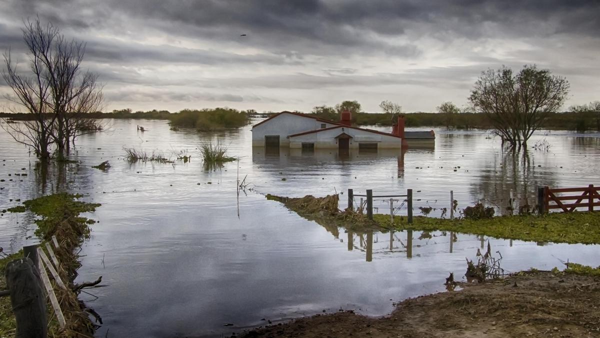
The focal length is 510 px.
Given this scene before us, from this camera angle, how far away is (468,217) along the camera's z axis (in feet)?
67.8

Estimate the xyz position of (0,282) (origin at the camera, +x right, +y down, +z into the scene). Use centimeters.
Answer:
(-697, 263, 1177)

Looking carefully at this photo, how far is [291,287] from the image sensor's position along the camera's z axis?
1277cm

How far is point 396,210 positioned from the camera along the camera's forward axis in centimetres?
2403

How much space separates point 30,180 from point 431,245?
30143mm

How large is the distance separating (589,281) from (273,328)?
7.57m

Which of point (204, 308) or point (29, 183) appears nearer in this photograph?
point (204, 308)

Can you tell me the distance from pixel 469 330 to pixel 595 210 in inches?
677

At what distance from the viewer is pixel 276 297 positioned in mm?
12047

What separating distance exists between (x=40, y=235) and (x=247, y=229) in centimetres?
741

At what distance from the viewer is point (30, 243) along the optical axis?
1673 cm

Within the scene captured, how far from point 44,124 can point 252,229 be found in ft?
126

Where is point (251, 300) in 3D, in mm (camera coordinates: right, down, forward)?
(-1134, 3079, 11898)

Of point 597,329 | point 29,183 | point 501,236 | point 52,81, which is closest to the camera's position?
point 597,329

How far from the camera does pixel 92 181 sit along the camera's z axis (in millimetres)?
36250

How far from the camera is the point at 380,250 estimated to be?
1633cm

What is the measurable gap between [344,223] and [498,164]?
36072 mm

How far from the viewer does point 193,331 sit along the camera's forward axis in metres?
10.2

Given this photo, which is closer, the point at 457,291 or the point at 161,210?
the point at 457,291

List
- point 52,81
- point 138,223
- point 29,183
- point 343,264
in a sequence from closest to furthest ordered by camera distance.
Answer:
1. point 343,264
2. point 138,223
3. point 29,183
4. point 52,81

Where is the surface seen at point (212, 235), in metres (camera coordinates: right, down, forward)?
(-3.28, 2.48, 19.02)

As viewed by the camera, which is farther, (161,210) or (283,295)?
(161,210)

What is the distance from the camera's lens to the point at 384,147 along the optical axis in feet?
242
